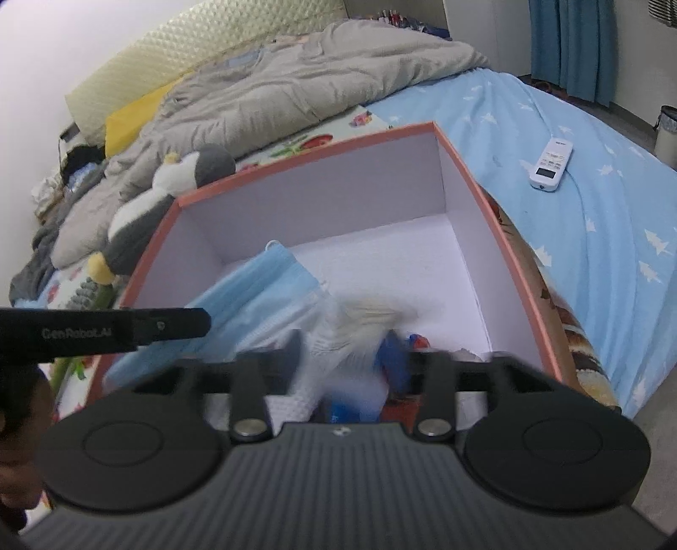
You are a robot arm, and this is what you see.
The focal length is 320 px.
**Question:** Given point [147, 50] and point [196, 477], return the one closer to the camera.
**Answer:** point [196, 477]

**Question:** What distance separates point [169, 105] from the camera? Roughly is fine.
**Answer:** around 32 in

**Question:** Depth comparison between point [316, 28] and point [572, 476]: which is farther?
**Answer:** point [316, 28]

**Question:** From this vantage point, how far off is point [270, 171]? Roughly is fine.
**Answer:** around 12 in

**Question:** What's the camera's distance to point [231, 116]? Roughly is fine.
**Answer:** around 23 in

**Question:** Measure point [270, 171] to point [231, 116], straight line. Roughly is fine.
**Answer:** around 15 in

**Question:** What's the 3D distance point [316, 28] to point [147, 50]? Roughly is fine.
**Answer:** around 40 in

